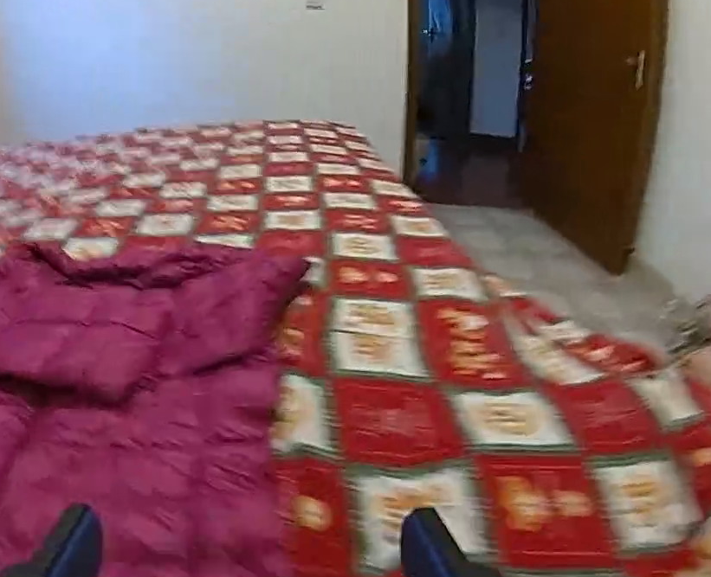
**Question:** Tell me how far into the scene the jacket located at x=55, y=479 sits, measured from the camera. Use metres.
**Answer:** Roughly 0.26 m from the viewpoint.

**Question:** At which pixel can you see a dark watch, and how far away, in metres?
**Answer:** The camera can't see the dark watch from here.

